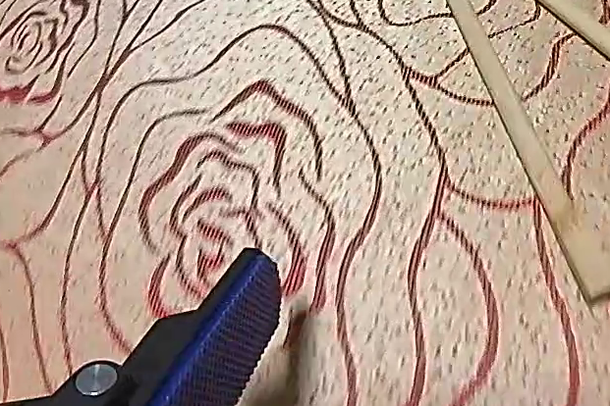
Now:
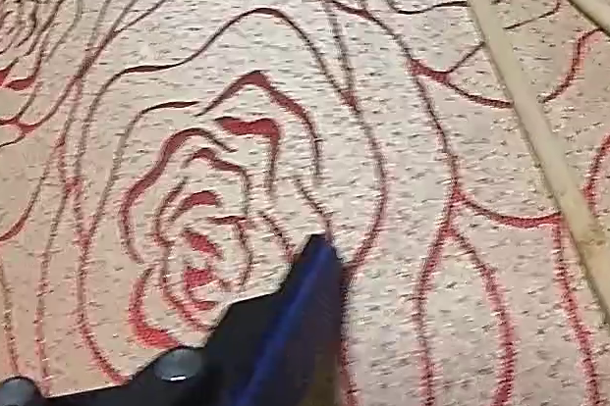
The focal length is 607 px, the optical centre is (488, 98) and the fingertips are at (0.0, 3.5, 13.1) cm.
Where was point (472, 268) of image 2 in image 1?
[459, 247]
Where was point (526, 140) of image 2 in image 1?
[508, 134]
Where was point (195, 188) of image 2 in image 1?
[208, 186]
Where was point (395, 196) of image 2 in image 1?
[388, 187]
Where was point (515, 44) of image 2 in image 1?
[497, 50]
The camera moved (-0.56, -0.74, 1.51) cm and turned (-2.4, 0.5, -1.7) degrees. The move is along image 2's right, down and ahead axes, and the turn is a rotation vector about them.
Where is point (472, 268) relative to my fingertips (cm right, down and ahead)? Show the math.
Same point in image 1: (459, 247)
Lens distortion: small
Corrected for the turn = (459, 247) rotated by (2.4, -0.5, 1.7) degrees = (450, 219)
Shift in y = 219 − 268 = -49 px
Pixels from centre = 219 − 98 = 121 px
Depth = (focal length × move down − pixels from centre × move ahead) ÷ shift = (607 × (-0.74) − 121 × 1.51) ÷ (-49) = (-449.18 − 182.71) ÷ (-49) = -631.89 ÷ (-49) = 12.9 cm
Right of the camera = (x − centre x) × depth ÷ focal length = (472 − 488) × 12.9 ÷ 607 = -0.3 cm
Down from the camera = (y − centre y) × depth ÷ focal length = (268 − 98) × 12.9 ÷ 607 = 3.6 cm
From the fingertips = (right, down, depth) − fingertips = (-0.3, 3.6, 12.9) − (0.0, 3.5, 13.1) = (-0.3, 0.1, -0.2) cm
Between the fingers? yes
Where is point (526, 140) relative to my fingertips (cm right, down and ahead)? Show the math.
Same point in image 1: (508, 134)
Lens distortion: small
Corrected for the turn = (508, 134) rotated by (2.4, -0.5, 1.7) degrees = (502, 109)
Shift in y = 109 − 140 = -31 px
Pixels from centre = 109 − 98 = 11 px
Depth = (focal length × move down − pixels from centre × move ahead) ÷ shift = (607 × (-0.74) − 11 × 1.51) ÷ (-31) = (-449.18 − 16.61) ÷ (-31) = -465.79 ÷ (-31) = 15.0 cm
Right of the camera = (x − centre x) × depth ÷ focal length = (526 − 488) × 15.0 ÷ 607 = 0.9 cm
Down from the camera = (y − centre y) × depth ÷ focal length = (140 − 98) × 15.0 ÷ 607 = 1.0 cm
From the fingertips = (right, down, depth) − fingertips = (0.9, 1.0, 15.0) − (0.0, 3.5, 13.1) = (0.9, -2.5, 1.9) cm
Between the fingers? no
